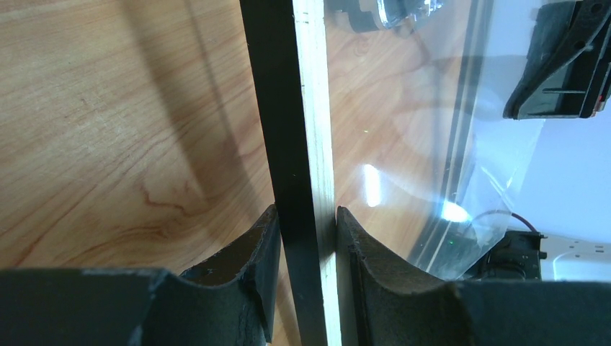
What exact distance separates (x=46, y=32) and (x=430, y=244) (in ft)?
1.500

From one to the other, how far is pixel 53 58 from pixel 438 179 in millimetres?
439

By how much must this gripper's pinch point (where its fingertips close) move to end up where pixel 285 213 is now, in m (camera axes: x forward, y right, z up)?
(-0.021, -0.009, 0.002)

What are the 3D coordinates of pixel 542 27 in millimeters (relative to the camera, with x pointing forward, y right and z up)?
(280, 210, 135)

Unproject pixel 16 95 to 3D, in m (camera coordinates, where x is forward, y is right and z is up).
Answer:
(0.081, -0.077, 0.021)

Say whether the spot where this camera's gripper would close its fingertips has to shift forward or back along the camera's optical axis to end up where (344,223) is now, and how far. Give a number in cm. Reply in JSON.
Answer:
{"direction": "back", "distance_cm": 3.1}

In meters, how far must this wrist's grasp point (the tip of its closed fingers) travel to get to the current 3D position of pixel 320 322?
0.059

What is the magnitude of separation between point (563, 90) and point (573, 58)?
1.13 inches

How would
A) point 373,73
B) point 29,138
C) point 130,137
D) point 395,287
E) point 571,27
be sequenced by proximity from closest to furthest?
point 395,287 → point 29,138 → point 130,137 → point 373,73 → point 571,27

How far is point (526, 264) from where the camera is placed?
46.1 cm

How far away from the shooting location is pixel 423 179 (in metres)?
0.397

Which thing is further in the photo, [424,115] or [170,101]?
[424,115]

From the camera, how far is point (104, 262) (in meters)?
0.104

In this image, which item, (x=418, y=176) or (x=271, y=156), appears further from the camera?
(x=418, y=176)

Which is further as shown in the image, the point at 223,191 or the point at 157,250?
the point at 223,191

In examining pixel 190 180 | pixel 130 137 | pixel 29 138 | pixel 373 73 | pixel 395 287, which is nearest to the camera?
pixel 395 287

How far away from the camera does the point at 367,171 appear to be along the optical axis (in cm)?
26.3

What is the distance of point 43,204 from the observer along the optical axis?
0.291 ft

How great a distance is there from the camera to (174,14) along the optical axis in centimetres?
11.2

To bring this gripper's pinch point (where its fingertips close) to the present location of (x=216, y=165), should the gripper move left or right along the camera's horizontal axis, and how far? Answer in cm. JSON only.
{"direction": "left", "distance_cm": 4.0}

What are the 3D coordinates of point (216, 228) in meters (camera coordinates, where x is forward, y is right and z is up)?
(0.141, -0.043, -0.024)

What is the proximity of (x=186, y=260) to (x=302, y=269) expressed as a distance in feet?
0.166

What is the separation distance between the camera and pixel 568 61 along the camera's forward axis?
0.860 ft

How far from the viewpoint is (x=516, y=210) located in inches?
30.57

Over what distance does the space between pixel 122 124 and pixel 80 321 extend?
88 millimetres

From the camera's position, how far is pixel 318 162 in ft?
0.376

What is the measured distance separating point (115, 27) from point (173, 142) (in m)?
0.041
